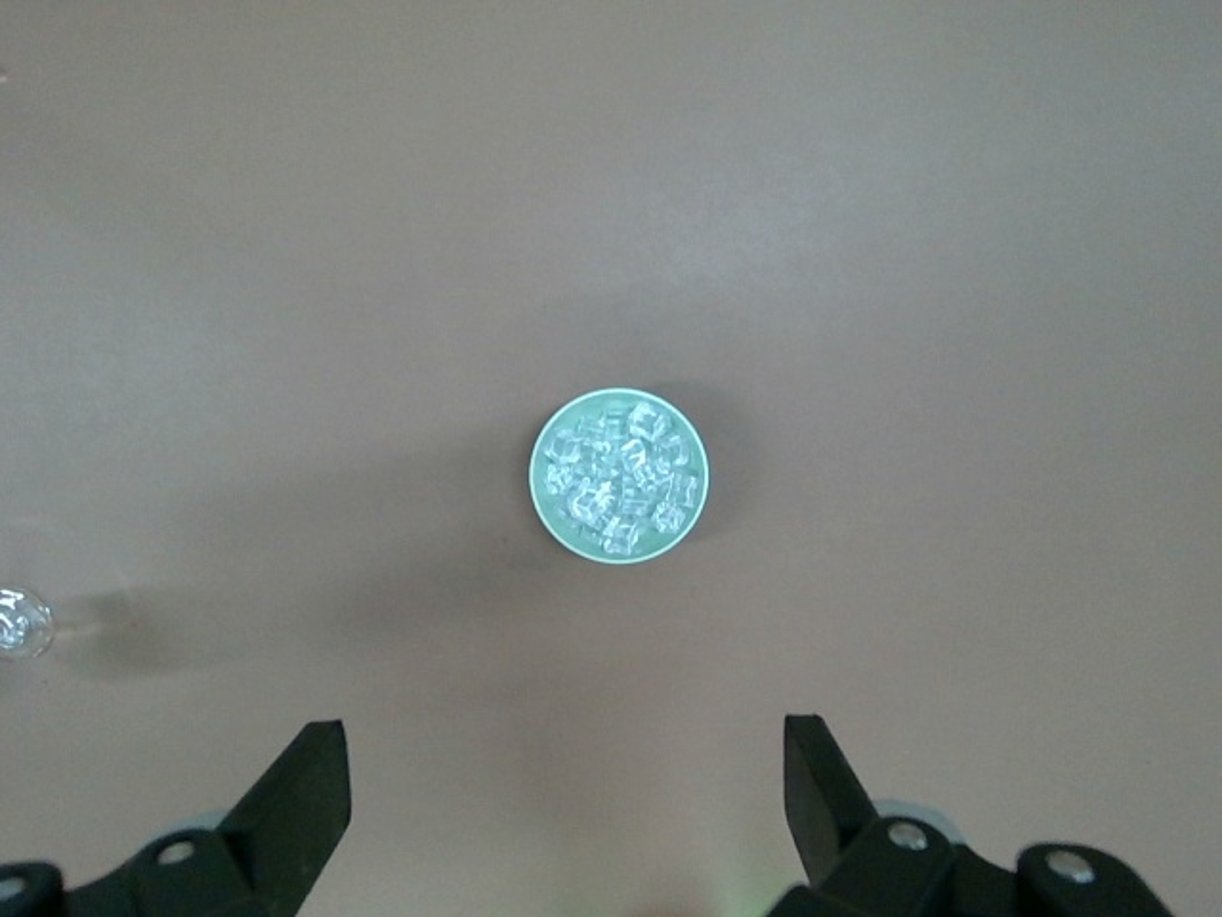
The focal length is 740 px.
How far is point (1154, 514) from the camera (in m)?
0.600
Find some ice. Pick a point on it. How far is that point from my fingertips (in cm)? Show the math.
Where the fingertips would meet: pixel (566, 730), depth ≈ 16.4 cm
Ice: pixel (615, 476), depth ≈ 57.1 cm
Ahead = object depth − fingertip depth = 57.1 − 16.4 = 40.7 cm
Right of the fingertips ≈ 1.1 cm
Down from the fingertips ≈ -4.8 cm
Total distance = √(ahead² + right² + down²) = √(40.7² + 1.1² + (-4.8)²) = 41.0 cm
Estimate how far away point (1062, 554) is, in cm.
60.9
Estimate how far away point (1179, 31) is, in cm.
53.4
